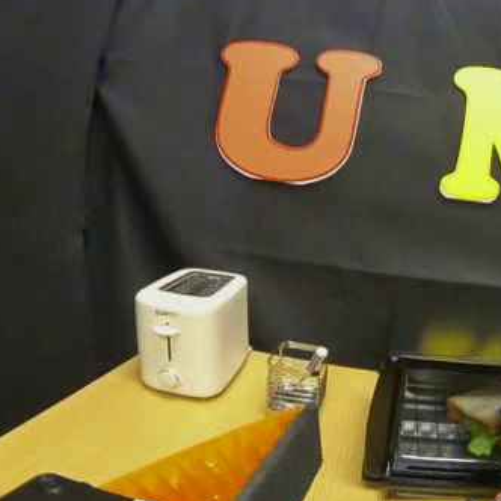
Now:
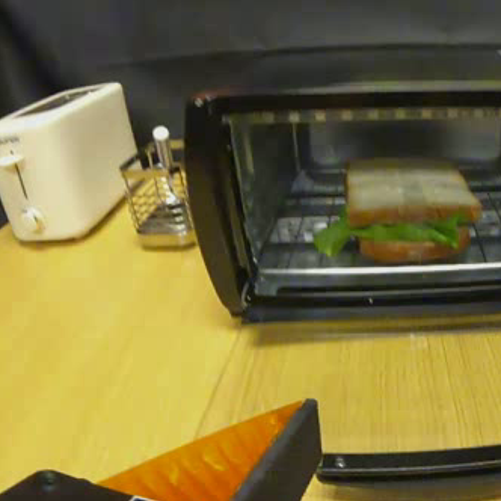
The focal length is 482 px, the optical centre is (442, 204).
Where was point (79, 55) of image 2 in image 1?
[199, 231]
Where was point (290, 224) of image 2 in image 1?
[410, 427]
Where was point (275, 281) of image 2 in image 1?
[406, 462]
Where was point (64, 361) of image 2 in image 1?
hidden
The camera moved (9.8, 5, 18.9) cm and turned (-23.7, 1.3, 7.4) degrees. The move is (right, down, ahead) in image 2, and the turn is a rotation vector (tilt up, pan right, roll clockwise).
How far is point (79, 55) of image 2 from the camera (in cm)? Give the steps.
In image 1: (199, 231)
Lens distortion: too large to triangulate
Depth by eye ≈ 57.3 cm
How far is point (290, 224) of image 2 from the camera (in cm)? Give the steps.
In image 1: (410, 427)
Lens distortion: too large to triangulate
Depth by eye ≈ 37.8 cm
